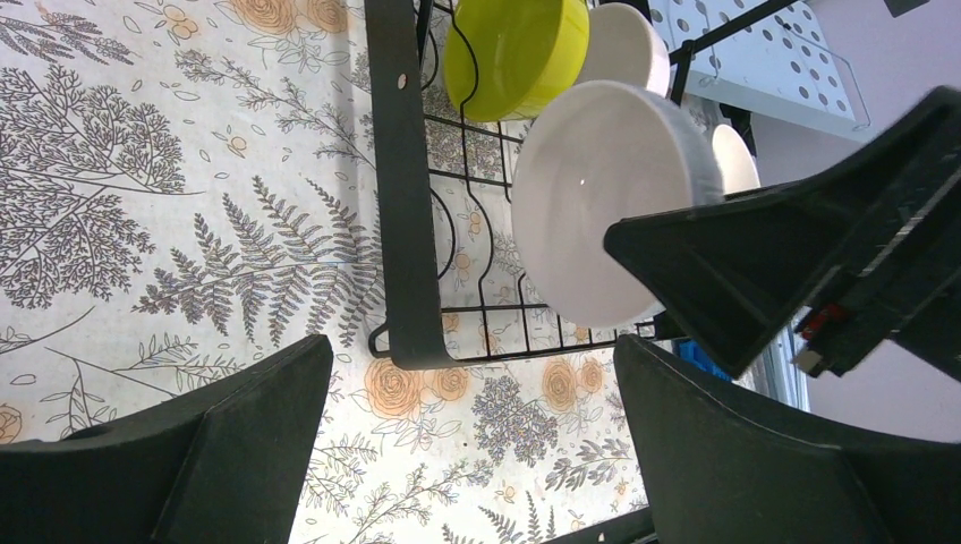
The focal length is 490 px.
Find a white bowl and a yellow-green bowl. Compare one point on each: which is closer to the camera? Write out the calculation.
White bowl: pixel (615, 161), depth ~ 25.2 cm
Yellow-green bowl: pixel (528, 34), depth ~ 31.8 cm
Comparison: 25.2 < 31.8
Closer: white bowl
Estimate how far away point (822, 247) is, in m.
0.151
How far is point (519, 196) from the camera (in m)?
0.286
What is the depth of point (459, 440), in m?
0.314
